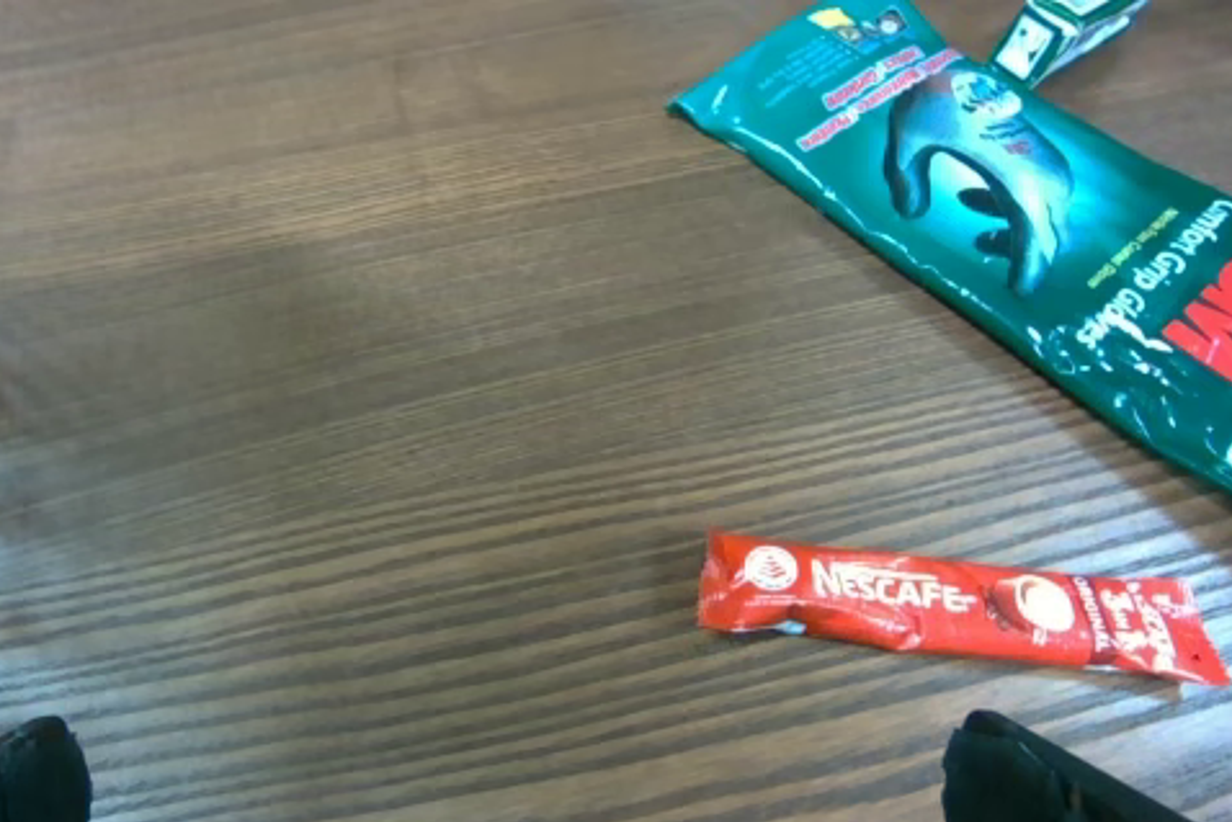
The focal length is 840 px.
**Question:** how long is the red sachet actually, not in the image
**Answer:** 15.0 centimetres

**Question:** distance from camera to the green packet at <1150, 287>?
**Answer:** 30.1 centimetres

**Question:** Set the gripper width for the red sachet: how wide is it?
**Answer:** 2.7 centimetres

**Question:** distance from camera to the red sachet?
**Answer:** 24.6 centimetres

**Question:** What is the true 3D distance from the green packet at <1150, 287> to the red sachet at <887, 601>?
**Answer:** 16.9 centimetres

